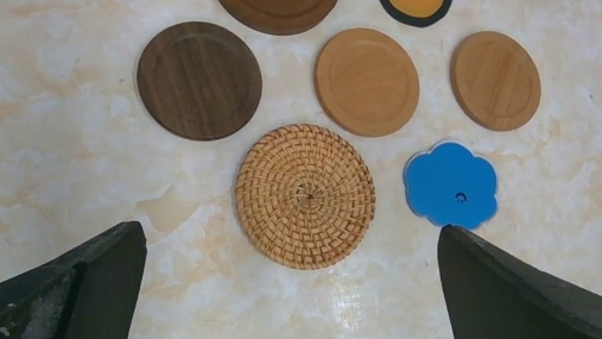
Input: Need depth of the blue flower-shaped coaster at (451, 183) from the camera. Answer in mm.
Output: I'd estimate 419 mm.
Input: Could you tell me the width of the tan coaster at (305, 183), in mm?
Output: It measures about 105 mm.
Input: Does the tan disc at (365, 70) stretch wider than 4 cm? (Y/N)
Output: Y.
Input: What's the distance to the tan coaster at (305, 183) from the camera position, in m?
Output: 0.381 m or so.
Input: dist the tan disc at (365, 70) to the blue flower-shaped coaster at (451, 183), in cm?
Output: It's about 11.6 cm.
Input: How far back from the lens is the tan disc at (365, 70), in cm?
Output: Somewhere near 41.2 cm.
